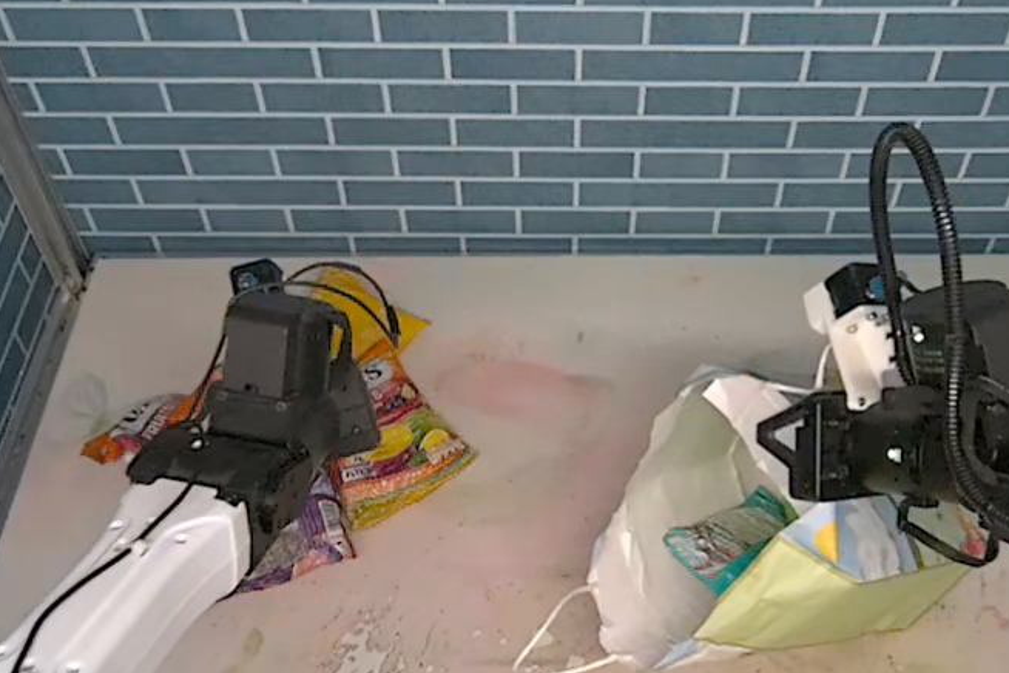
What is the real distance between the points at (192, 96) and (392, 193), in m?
0.223
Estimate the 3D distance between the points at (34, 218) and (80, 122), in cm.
13.9
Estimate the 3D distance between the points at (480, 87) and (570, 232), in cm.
21.2
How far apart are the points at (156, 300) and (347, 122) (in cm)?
29.9
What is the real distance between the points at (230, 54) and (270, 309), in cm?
51.2
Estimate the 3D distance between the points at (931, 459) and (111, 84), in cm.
86.9
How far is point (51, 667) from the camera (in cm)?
48.1
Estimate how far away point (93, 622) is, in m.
0.508
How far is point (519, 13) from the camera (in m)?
1.055
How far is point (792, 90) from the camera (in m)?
1.110
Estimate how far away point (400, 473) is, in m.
1.038
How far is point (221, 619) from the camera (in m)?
0.959
